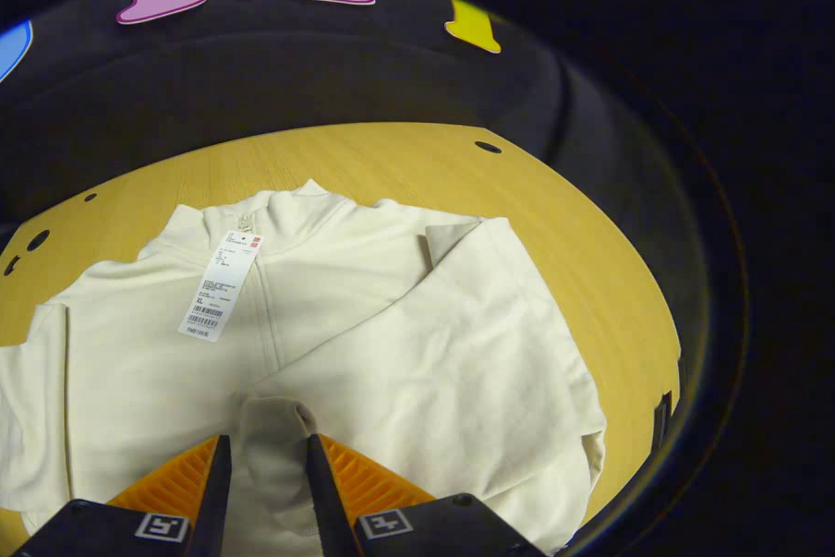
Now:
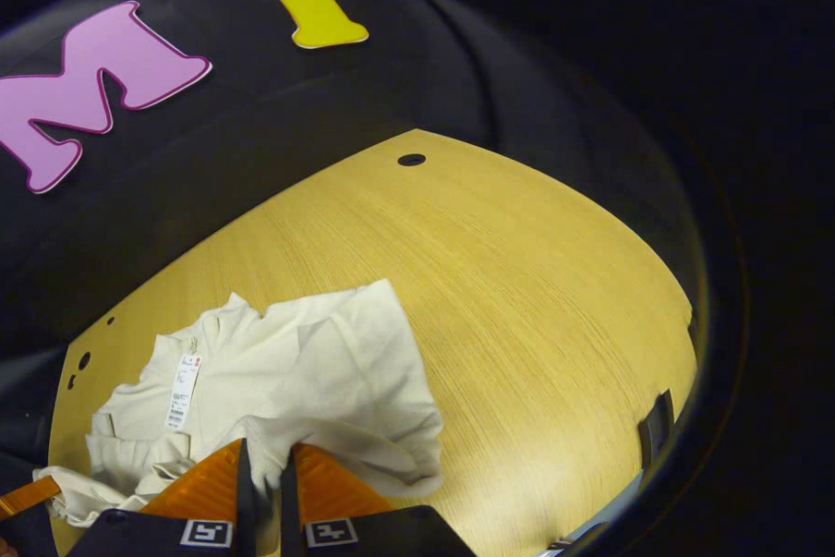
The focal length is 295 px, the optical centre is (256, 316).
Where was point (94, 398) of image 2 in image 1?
[39, 291]
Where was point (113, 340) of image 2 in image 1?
[86, 220]
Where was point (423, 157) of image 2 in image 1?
[497, 149]
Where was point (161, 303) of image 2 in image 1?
[179, 182]
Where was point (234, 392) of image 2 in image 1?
[327, 290]
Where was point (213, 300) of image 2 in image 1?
[270, 187]
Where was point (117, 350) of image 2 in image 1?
[90, 232]
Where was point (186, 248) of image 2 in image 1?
[225, 138]
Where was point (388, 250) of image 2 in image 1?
[485, 202]
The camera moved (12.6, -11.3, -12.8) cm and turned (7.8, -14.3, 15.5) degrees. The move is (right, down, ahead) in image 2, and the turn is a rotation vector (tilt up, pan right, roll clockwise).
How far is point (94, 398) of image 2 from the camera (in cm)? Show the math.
In image 1: (39, 291)
Lens distortion: too large to triangulate
Depth by eye ≈ 49.1 cm
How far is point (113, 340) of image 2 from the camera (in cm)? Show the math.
In image 1: (86, 220)
Lens distortion: too large to triangulate
Depth by eye ≈ 57.8 cm
